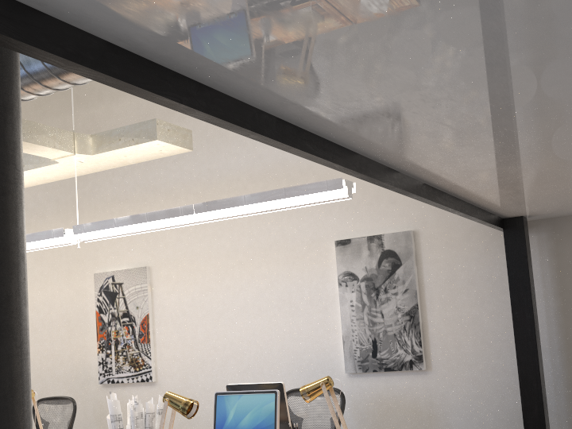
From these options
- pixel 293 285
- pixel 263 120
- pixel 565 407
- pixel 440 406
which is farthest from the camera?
pixel 293 285

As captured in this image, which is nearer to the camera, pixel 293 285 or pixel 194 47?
pixel 194 47

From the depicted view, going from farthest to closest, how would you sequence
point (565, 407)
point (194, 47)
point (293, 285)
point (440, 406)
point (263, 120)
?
point (293, 285), point (440, 406), point (565, 407), point (263, 120), point (194, 47)

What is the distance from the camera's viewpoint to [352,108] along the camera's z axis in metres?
2.31

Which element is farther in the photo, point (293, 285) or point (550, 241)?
point (293, 285)

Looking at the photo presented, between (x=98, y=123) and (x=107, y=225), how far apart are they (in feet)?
9.09

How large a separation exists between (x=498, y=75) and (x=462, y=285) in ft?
12.8

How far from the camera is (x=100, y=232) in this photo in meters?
5.62

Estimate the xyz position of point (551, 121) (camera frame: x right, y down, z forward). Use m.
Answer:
(1.00, -0.35, 2.62)

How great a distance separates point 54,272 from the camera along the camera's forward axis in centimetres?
807

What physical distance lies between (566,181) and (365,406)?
9.77 ft

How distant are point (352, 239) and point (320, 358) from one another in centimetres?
112

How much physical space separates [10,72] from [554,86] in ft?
5.78

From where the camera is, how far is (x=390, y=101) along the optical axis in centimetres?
226

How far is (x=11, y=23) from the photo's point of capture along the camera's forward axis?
1.45 metres

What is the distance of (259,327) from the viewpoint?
21.9ft

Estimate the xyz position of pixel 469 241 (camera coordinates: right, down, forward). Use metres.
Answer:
(1.52, 0.22, 5.75)

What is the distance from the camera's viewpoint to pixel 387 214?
6143mm

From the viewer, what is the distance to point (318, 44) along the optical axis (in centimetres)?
177

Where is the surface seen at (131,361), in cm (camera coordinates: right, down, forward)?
(-160, 152, 733)

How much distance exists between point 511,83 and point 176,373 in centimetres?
562

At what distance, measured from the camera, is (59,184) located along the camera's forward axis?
8.16m
